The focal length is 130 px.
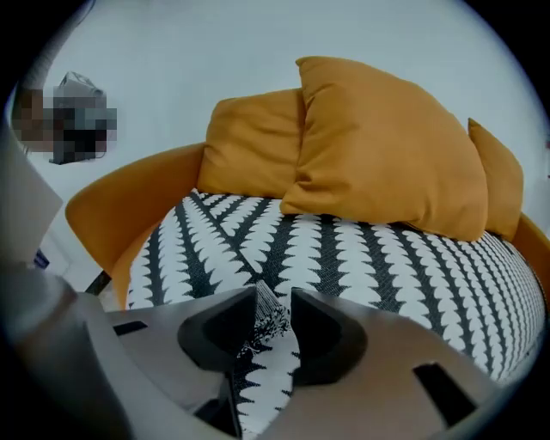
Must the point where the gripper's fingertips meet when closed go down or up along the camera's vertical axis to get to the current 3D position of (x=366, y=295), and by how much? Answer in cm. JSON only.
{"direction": "down", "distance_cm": 2.5}

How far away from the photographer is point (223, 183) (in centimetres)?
34.6

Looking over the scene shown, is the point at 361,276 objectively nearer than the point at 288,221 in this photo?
Yes

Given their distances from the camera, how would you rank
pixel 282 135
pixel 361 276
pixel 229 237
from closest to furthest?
pixel 361 276, pixel 229 237, pixel 282 135

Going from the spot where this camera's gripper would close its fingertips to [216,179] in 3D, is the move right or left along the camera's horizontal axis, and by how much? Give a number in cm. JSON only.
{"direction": "left", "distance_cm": 16.6}

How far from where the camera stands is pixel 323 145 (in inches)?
6.44

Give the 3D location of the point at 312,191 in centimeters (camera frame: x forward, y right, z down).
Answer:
(18.3, 5.3, -4.2)

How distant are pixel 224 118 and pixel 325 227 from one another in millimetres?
423

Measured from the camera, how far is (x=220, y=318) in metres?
0.06

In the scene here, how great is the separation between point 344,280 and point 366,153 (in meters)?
0.16

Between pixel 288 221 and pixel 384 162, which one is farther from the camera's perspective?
pixel 288 221

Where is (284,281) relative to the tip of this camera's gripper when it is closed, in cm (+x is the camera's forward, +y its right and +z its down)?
(2.0, 1.6, 1.1)

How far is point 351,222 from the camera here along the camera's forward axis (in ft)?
0.71

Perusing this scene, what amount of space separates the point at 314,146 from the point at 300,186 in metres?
0.07

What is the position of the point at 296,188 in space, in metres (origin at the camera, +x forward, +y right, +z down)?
(0.196, 0.031, -0.048)

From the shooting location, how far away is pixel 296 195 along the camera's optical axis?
0.634 ft

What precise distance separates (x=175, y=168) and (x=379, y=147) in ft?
1.60

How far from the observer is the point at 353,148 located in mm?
142

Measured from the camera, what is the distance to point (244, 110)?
0.30 m

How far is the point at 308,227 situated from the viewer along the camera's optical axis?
0.20 meters

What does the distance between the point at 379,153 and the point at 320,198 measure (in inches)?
4.06

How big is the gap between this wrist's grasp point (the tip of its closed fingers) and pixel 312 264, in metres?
0.06

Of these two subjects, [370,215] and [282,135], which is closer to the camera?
[370,215]

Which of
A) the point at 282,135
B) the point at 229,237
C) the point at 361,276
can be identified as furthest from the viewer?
the point at 282,135

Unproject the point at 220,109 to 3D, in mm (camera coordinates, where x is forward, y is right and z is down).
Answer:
(336, -185, -368)

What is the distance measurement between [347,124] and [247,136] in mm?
257

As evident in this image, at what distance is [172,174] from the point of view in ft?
1.05
